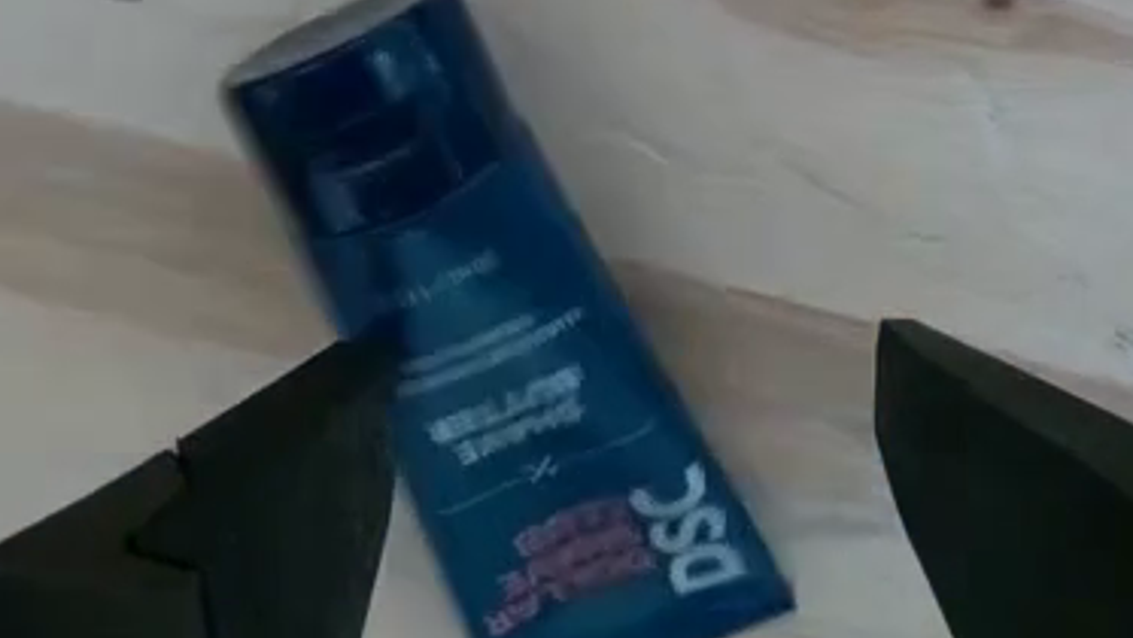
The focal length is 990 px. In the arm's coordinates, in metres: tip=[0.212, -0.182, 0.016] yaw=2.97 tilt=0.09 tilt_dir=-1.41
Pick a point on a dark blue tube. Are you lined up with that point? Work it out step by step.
Dark blue tube: pixel (505, 399)
Spot straight below the gripper: (626, 319)
Offset right in the picture ≈ -0.014 m
Offset up in the picture ≈ -0.009 m
Picture right, in the arm's axes = (cos(yaw), sin(yaw)) = (cos(2.97), sin(2.97)) = (-0.985, 0.171)
Picture up, in the arm's axes = (-sin(yaw), cos(yaw)) = (-0.171, -0.985)
Move = offset right × picture right + offset up × picture up = -0.014 × (-0.985, 0.171) + (-0.009) × (-0.171, -0.985) = (0.015, 0.006) m
Goal = tip + move = (0.212, -0.182) + (0.015, 0.006) = (0.227, -0.176) m
Length of the move = √(0.015² + 0.006²) = 0.016 m
Lined up (within 0.02 m)? 0.016 < 0.02, so yes
